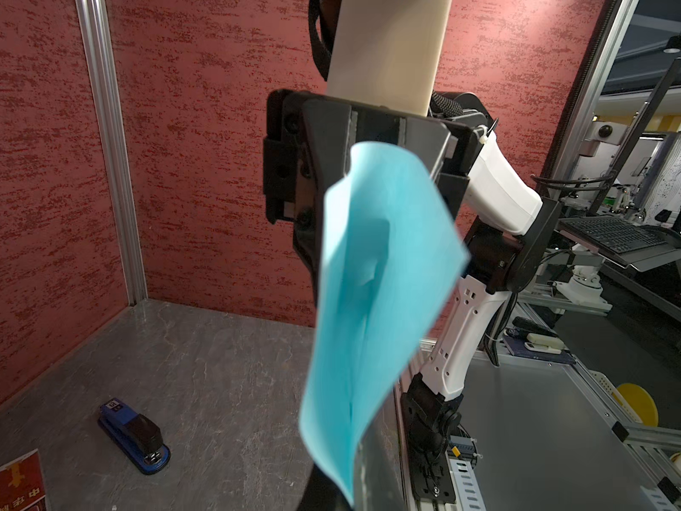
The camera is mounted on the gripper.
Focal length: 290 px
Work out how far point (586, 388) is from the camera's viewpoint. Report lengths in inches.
29.2 in.
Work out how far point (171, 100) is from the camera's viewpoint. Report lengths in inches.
26.2 in.
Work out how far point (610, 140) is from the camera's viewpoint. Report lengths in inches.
22.8 in.
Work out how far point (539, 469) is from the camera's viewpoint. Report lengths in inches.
21.3 in.
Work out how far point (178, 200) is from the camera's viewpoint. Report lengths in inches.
29.6 in.
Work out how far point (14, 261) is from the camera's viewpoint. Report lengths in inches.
21.2 in.
